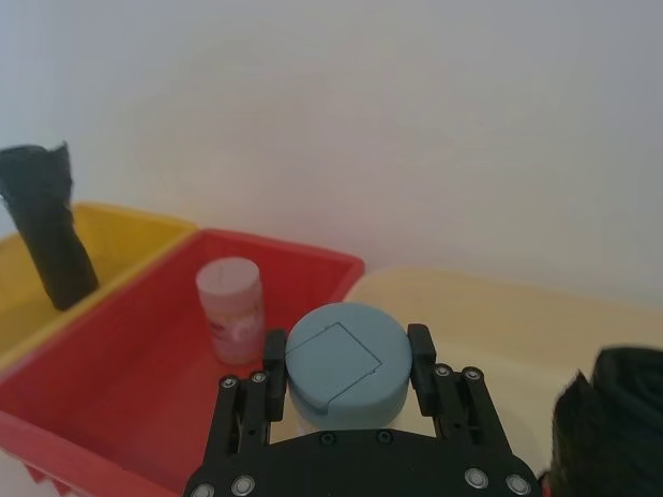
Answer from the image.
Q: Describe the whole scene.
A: A black gripper holds an object with a round, grey-blue top in the foreground. Behind it are a red bin with a pink container inside and a yellow bin with a dark, crumpled-looking item in it, next to a pale yellow surface. Another dark item is at the lower right, and a plain pale wall fills the background.
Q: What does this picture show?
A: It shows a black gripper holding a round-topped object in front of red and yellow bins against a plain pale wall.
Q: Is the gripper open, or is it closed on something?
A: The gripper is closed on a round, grey-blue topped object.
Q: Of the two, the point at (331, 485) and the point at (447, 318), which is closest to the camera?
A: the point at (331, 485)
Q: Depth to the lid at pixel (344, 365), please.
A: 157 millimetres
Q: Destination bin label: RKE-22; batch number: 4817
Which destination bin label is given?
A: The destination bin label is RKE-22.
